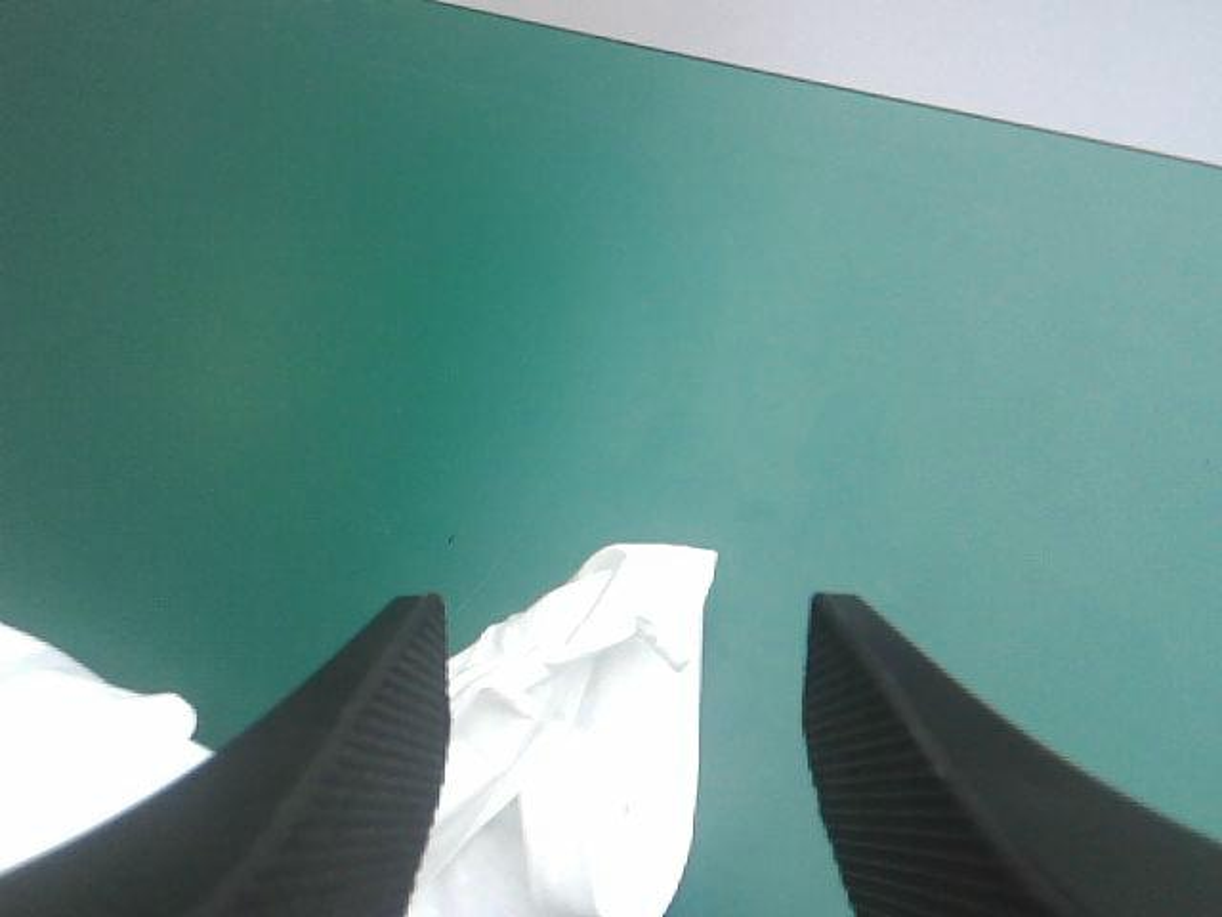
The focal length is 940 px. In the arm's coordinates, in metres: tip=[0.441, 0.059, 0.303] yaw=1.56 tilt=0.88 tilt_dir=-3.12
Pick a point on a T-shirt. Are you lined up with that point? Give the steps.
T-shirt: pixel (594, 763)
Where the gripper would land if lowered vertically: (628, 834)
Error right in the image ≈ -0.011 m
Error up in the image ≈ 0.021 m
Image right, in the arm's axes = (cos(yaw), sin(yaw)) = (cos(1.56), sin(1.56)) = (0.011, 1.000)
Image up, in the arm's axes = (-sin(yaw), cos(yaw)) = (-1.000, 0.011)
Move = error right · image right + error up · image up = -0.011 · (0.011, 1.000) + 0.021 · (-1.000, 0.011) = (-0.021, -0.011) m
Goal = tip + move = (0.441, 0.059) + (-0.021, -0.011) = (0.420, 0.048) m
Length of the move = √((-0.021)² + (-0.011)²) = 0.024 m
Lined up (within 0.02 m)? 0.024 ≥ 0.02, so no
